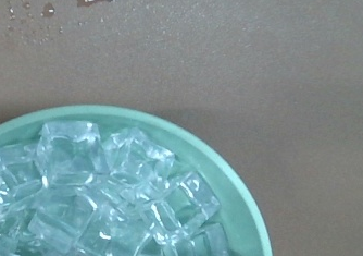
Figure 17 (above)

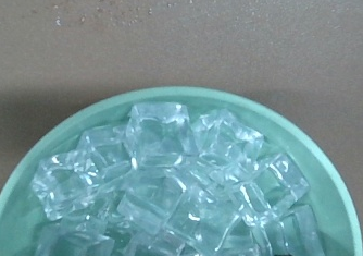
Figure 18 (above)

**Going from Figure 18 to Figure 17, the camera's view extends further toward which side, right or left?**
Right

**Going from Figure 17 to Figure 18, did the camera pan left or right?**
Left

